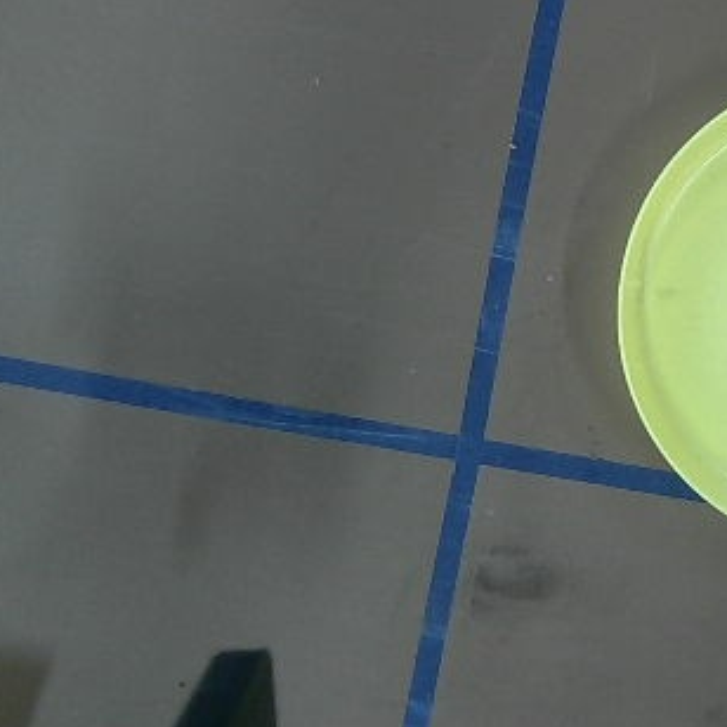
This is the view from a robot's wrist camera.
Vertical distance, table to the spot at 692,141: 1.5 centimeters
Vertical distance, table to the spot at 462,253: 0.0 centimeters
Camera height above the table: 42.4 centimeters
